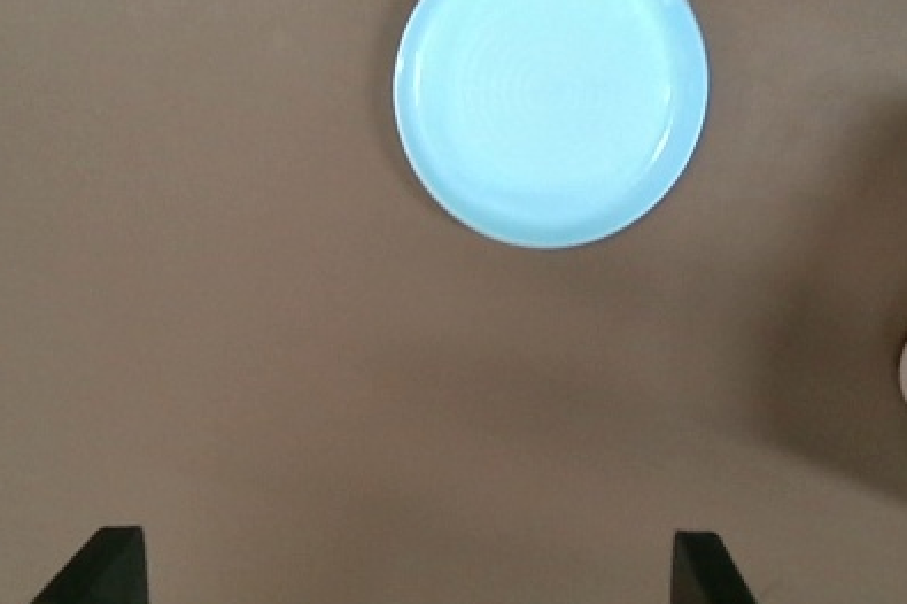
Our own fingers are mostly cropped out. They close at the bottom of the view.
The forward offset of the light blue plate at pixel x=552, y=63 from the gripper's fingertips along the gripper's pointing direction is 380 mm.
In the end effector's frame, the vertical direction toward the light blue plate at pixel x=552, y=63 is up.
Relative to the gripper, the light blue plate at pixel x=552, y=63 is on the right.
